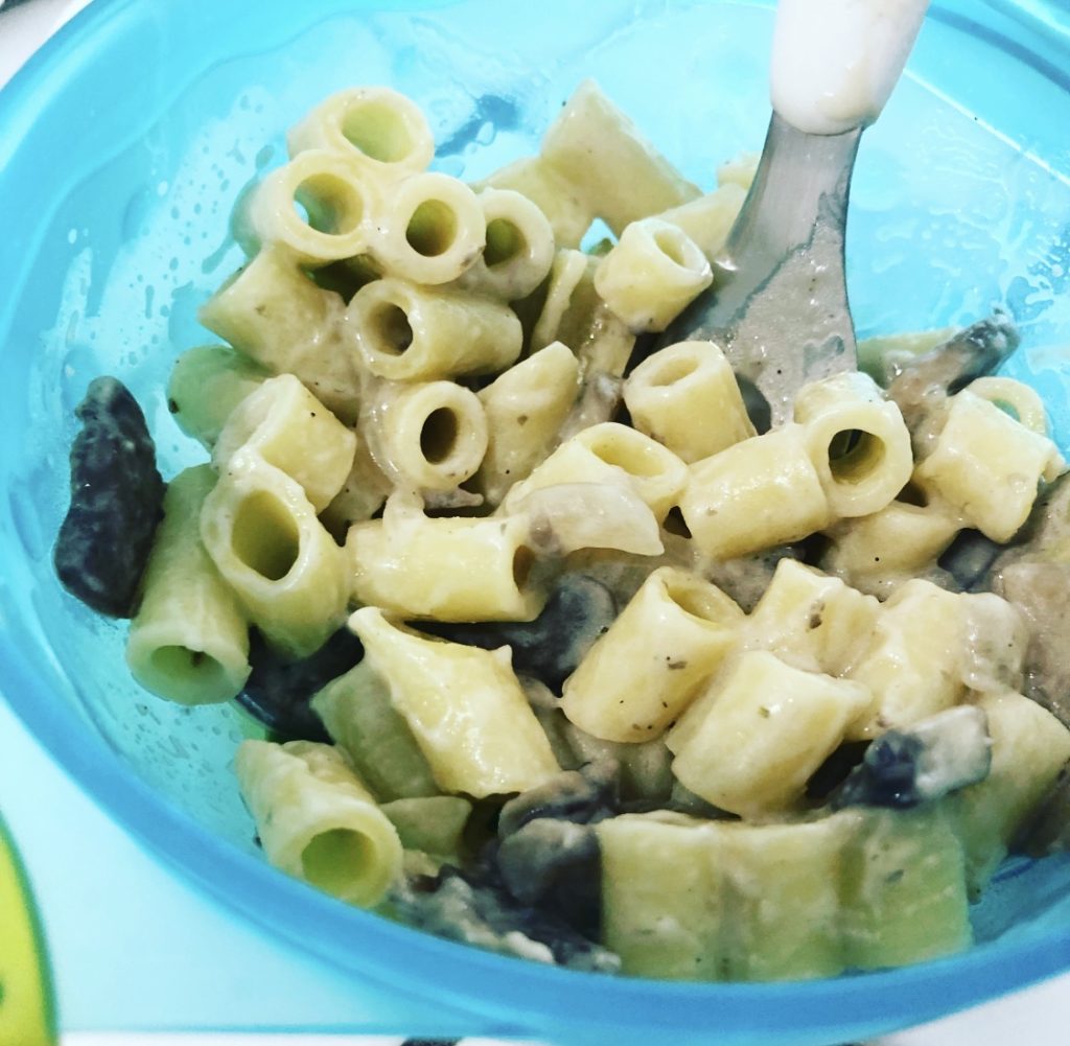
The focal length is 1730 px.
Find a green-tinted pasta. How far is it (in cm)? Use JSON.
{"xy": [188, 608], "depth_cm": 16.4}
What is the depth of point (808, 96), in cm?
16.4
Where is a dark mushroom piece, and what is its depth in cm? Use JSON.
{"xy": [110, 502], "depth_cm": 16.7}
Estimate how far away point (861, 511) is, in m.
0.177
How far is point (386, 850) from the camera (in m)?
0.152
